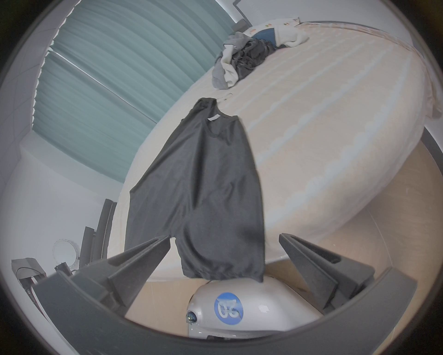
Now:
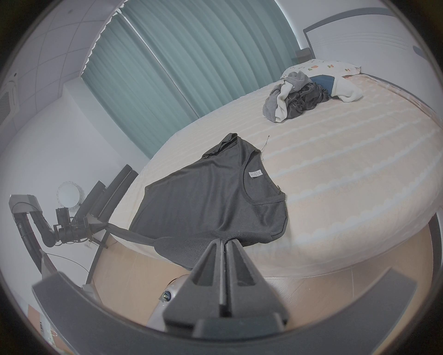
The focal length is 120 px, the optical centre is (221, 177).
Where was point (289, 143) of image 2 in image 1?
[249, 96]
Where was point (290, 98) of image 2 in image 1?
[235, 59]
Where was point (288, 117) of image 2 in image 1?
[240, 78]
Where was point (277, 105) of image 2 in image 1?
[225, 70]
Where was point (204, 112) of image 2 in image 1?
[160, 116]
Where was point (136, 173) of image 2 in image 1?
[116, 202]
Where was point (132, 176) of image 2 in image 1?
[114, 206]
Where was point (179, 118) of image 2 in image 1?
[138, 132]
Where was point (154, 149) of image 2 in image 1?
[124, 172]
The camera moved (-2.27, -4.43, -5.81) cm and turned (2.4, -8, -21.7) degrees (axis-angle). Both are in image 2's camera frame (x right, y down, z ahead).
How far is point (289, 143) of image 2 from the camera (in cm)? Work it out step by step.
Same point in image 1: (249, 96)
Lens distortion: too large to triangulate
Estimated depth ≈ 30.8 cm
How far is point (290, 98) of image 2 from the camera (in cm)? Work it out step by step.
Same point in image 1: (235, 59)
Lens distortion: too large to triangulate
Estimated depth ≈ 35.0 cm
